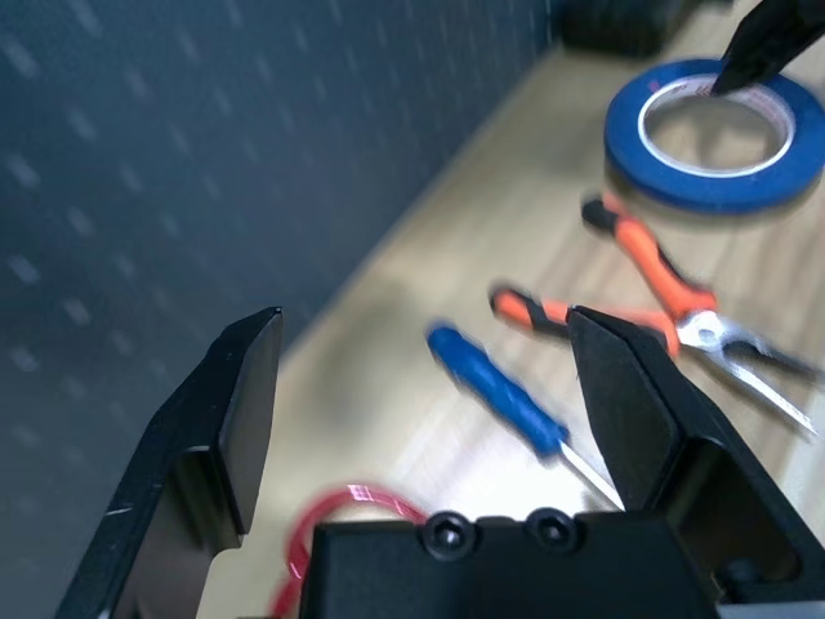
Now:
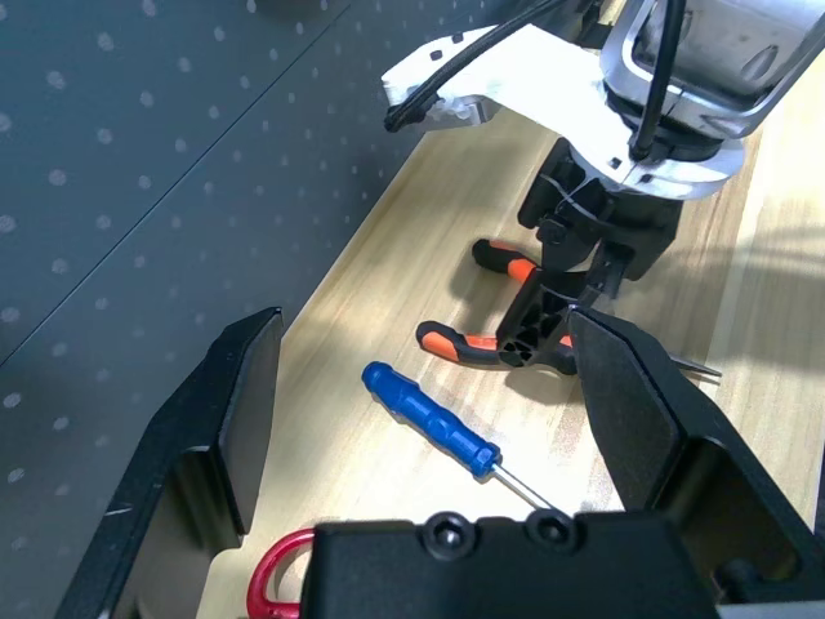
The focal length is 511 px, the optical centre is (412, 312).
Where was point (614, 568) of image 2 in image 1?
on the gripper
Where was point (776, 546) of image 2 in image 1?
on the gripper
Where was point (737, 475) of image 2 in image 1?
on the gripper
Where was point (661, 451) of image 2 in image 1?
on the gripper
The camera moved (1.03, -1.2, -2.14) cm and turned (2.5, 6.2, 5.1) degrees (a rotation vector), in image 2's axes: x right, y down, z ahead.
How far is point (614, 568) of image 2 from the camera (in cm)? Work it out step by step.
Match in image 1: it moves with the camera, so can't triangulate
Estimated depth ≈ 5.9 cm
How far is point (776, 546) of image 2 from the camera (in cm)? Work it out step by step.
Match in image 1: it moves with the camera, so can't triangulate
Estimated depth ≈ 6.9 cm
